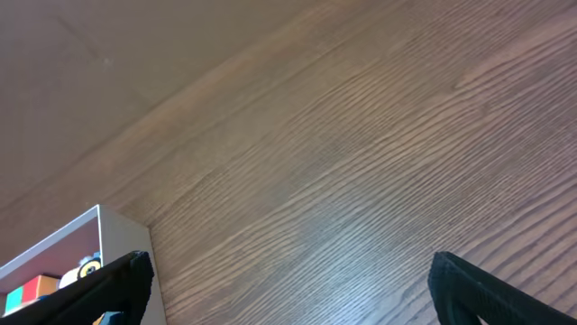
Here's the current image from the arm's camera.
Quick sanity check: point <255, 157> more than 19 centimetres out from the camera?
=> yes
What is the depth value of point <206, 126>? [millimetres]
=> about 519 millimetres
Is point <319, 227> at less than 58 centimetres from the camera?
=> yes
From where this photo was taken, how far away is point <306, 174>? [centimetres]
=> about 39.4 centimetres
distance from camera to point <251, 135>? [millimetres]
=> about 468 millimetres
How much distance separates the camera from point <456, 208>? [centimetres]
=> about 30.7 centimetres
